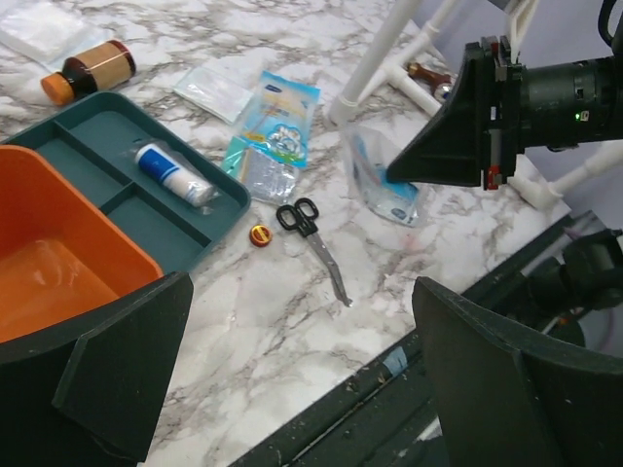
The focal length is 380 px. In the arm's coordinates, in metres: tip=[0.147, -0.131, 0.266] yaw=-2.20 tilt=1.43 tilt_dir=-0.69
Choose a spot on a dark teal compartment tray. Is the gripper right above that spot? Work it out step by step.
Dark teal compartment tray: at (88, 140)
Going straight down, the gripper lands at: (205, 390)
Gap right in the image ≈ -0.165 m
Gap up in the image ≈ 0.249 m
Image right, in the arm's axes = (cos(yaw), sin(yaw)) = (cos(-2.20), sin(-2.20)) = (-0.589, -0.808)
Image up, in the arm's axes = (-sin(yaw), cos(yaw)) = (0.808, -0.589)
Move = gap right × image right + gap up × image up = -0.165 × (-0.589, -0.808) + 0.249 × (0.808, -0.589) = (0.298, -0.013) m
Goal = tip + move = (0.147, -0.131) + (0.298, -0.013) = (0.445, -0.144) m
Distance to move = √(0.298² + (-0.013)²) = 0.298 m
Lined up (within 0.02 m)? 0.298 ≥ 0.02, so no
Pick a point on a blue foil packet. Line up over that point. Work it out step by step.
Blue foil packet: at (277, 119)
Going straight down, the gripper lands at: (205, 390)
Gap right in the image ≈ 0.045 m
Gap up in the image ≈ 0.354 m
Image right, in the arm's axes = (cos(yaw), sin(yaw)) = (cos(-2.20), sin(-2.20)) = (-0.589, -0.808)
Image up, in the arm's axes = (-sin(yaw), cos(yaw)) = (0.808, -0.589)
Move = gap right × image right + gap up × image up = 0.045 × (-0.589, -0.808) + 0.354 × (0.808, -0.589) = (0.260, -0.245) m
Goal = tip + move = (0.147, -0.131) + (0.260, -0.245) = (0.407, -0.376) m
Distance to move = √(0.260² + (-0.245)²) = 0.357 m
Lined up to begin with (within 0.02 m)? 0.357 ≥ 0.02, so no
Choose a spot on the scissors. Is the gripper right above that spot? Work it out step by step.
Scissors: at (299, 216)
Going straight down, the gripper lands at: (205, 390)
Gap right in the image ≈ 0.082 m
Gap up in the image ≈ 0.205 m
Image right, in the arm's axes = (cos(yaw), sin(yaw)) = (cos(-2.20), sin(-2.20)) = (-0.589, -0.808)
Image up, in the arm's axes = (-sin(yaw), cos(yaw)) = (0.808, -0.589)
Move = gap right × image right + gap up × image up = 0.082 × (-0.589, -0.808) + 0.205 × (0.808, -0.589) = (0.117, -0.187) m
Goal = tip + move = (0.147, -0.131) + (0.117, -0.187) = (0.264, -0.318) m
Distance to move = √(0.117² + (-0.187)²) = 0.221 m
Lined up (within 0.02 m)? 0.221 ≥ 0.02, so no
